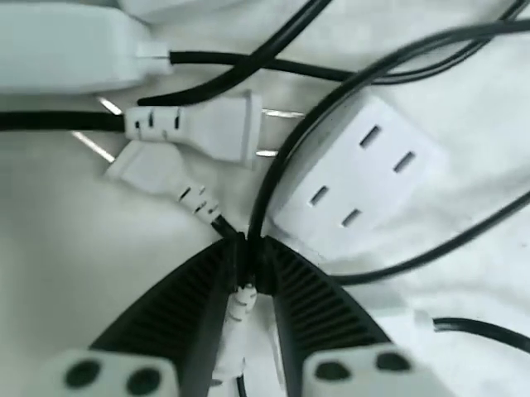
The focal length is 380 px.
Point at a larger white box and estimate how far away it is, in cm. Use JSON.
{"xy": [67, 45], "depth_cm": 9.8}
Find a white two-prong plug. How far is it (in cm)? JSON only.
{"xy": [199, 127], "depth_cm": 11.7}
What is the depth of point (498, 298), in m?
0.14
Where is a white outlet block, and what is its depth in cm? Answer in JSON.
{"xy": [356, 177], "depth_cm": 11.8}
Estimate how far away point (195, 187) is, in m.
0.13
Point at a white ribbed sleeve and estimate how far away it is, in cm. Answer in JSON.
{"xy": [241, 313], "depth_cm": 13.2}
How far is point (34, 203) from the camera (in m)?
0.14
